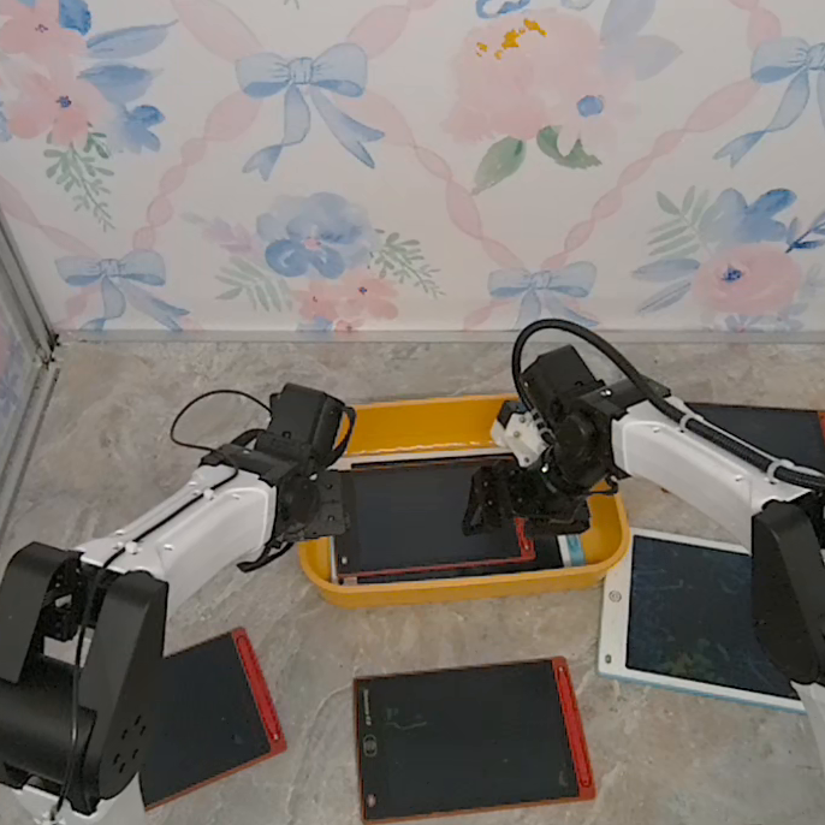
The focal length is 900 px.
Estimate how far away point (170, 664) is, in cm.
93.5
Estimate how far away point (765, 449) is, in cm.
66.9
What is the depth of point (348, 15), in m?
0.933
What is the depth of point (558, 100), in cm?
100.4
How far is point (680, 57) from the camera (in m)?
0.965
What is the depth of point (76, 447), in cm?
111.5
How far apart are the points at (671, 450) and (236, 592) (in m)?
0.517
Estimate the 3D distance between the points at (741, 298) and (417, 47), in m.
0.561
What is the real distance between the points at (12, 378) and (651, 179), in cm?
87.2
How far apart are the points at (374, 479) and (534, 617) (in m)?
0.256
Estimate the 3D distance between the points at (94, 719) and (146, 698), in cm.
3.4
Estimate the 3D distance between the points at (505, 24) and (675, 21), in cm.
17.6
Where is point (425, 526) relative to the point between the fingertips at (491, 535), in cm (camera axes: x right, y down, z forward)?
-7.3, -0.7, 3.4
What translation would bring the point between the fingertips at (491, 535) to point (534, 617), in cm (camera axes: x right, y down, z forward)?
4.4, 8.4, -3.1
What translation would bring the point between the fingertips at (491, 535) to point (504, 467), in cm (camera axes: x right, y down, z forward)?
0.7, -7.9, -7.7
